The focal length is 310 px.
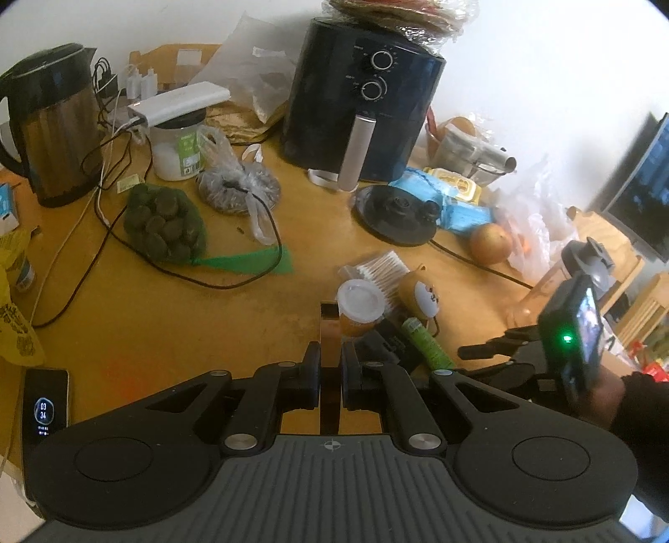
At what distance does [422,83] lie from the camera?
1.380 ft

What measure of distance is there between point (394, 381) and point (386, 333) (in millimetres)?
271

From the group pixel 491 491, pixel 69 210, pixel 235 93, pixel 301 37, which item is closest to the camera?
pixel 491 491

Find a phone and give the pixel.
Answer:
[43,409]

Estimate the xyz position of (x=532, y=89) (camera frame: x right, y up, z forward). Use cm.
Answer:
(62.2, 58.5, 67.6)

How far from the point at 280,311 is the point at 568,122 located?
3.613 feet

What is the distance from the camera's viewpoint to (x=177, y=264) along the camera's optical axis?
369 millimetres

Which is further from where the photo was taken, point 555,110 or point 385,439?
point 555,110

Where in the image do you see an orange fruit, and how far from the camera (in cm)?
[491,242], 47.8 cm

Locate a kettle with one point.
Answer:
(54,125)

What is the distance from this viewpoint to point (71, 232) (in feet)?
1.144

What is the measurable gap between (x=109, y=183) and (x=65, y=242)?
0.145m

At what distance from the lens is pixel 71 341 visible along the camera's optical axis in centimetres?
26.6

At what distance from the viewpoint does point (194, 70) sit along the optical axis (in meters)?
0.649

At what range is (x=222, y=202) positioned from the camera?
17.24 inches

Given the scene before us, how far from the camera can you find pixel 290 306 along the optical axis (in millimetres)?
376

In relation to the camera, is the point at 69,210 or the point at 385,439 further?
the point at 69,210

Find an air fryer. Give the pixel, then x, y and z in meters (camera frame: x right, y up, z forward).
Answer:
(363,104), at (0.052, 0.280, 0.443)

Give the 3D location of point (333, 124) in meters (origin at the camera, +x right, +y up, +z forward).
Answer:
(0.002, 0.260, 0.478)

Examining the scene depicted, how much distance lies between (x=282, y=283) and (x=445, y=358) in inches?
8.96

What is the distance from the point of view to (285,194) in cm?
50.5
